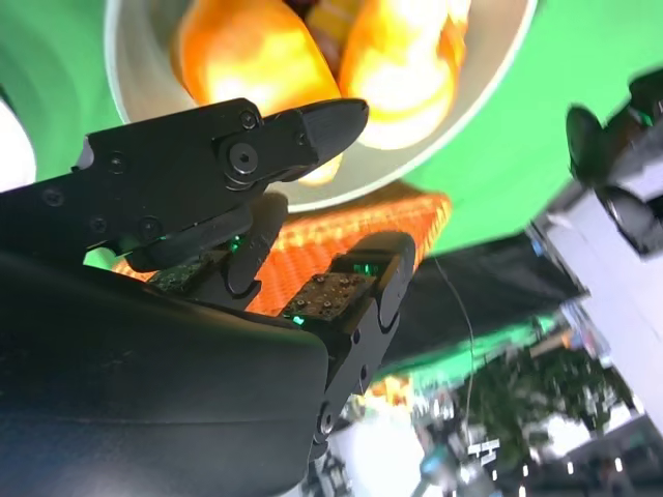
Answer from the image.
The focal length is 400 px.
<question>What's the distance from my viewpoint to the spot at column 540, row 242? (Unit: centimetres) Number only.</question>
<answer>108.3</answer>
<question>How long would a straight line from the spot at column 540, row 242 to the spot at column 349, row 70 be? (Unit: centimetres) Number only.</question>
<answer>106.1</answer>
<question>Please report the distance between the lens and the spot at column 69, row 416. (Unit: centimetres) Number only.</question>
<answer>4.5</answer>
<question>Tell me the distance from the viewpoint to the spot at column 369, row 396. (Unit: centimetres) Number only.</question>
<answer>93.8</answer>
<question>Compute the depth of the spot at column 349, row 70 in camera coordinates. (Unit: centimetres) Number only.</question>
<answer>17.5</answer>
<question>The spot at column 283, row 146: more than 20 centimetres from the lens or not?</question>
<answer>No.</answer>
